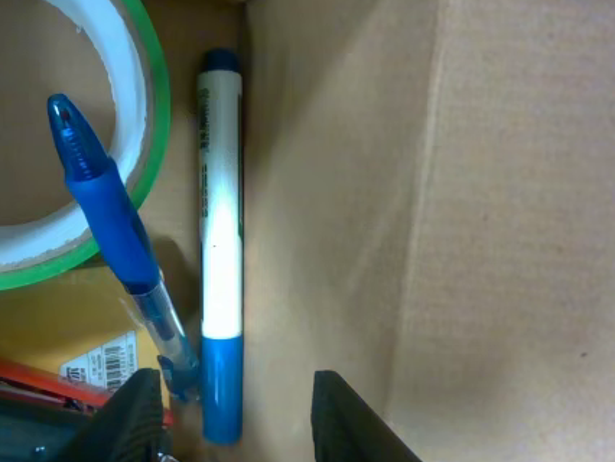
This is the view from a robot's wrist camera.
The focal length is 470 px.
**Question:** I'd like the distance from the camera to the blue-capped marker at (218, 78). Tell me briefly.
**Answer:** The camera is 162 millimetres from the blue-capped marker at (218, 78).

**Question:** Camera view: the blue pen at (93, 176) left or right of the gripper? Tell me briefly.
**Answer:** My answer: left.

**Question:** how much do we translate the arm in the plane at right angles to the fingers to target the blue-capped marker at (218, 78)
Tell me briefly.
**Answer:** Shift it 7 millimetres left and 48 millimetres up.

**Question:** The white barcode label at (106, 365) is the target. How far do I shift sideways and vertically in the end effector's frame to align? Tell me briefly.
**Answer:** Go 45 millimetres left and 39 millimetres down.

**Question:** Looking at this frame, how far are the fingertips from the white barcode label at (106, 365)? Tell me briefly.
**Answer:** 78 millimetres, roughly.

